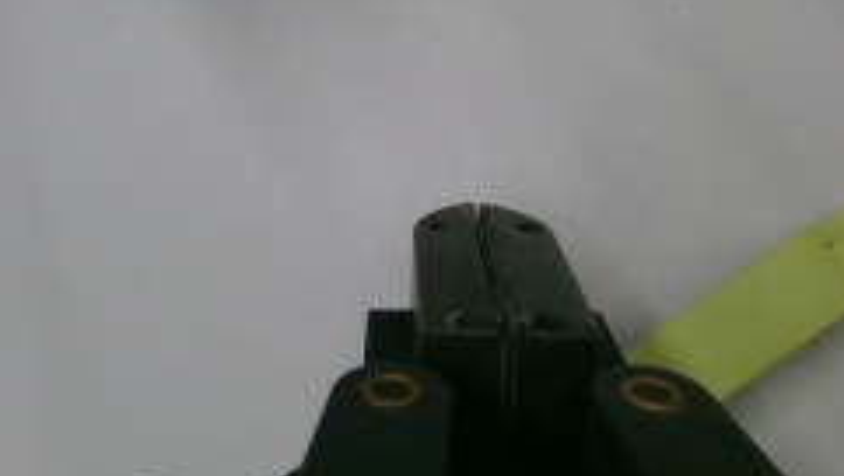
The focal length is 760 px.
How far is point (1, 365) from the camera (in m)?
0.138
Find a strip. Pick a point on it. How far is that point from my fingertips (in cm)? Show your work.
Where the fingertips would meet: pixel (457, 268), depth ≈ 11.2 cm
Strip: pixel (782, 299), depth ≈ 10.7 cm
Forward = object depth - fingertip depth = 10.7 - 11.2 = -0.5 cm
Right of the fingertips ≈ 4.6 cm
Down from the fingertips ≈ 0.4 cm
Total distance = √(forward² + right² + down²) = √((-0.5)² + 4.6² + 0.4²) = 4.6 cm
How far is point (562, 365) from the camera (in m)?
0.075
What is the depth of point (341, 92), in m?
0.146
